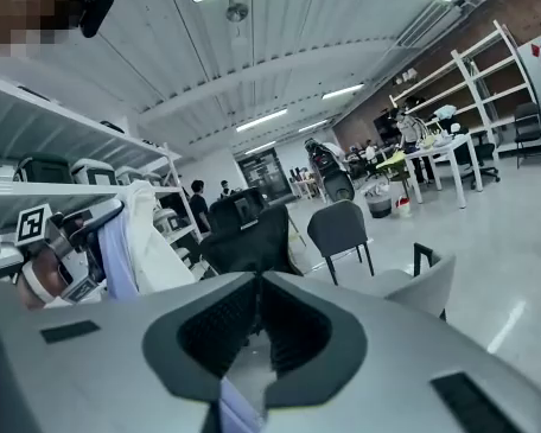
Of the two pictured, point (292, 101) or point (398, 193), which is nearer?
point (398, 193)

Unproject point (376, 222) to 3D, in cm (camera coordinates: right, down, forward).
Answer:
(163.0, 13.3, 258.1)

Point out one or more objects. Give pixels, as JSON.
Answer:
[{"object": "armchair", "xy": [422, 286]}]

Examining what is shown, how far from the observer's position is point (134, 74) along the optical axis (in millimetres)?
1344

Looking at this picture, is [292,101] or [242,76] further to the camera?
[292,101]

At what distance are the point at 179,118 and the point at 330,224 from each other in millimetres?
3218

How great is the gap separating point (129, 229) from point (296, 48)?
3229 mm

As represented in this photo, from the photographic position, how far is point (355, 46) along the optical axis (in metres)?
2.230

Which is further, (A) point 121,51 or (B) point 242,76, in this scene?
(B) point 242,76

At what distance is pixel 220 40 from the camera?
4.730 feet

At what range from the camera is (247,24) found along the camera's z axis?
4.333 ft

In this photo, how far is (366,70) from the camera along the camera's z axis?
3.383m

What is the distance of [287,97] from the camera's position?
375.4 centimetres

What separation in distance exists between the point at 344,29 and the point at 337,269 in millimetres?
3525

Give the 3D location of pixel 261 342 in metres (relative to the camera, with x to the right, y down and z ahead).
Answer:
(-0.058, 1.005, 1.320)

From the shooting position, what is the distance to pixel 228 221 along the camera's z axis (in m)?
0.910

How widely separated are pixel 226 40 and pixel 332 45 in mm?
2001

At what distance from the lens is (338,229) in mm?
1349
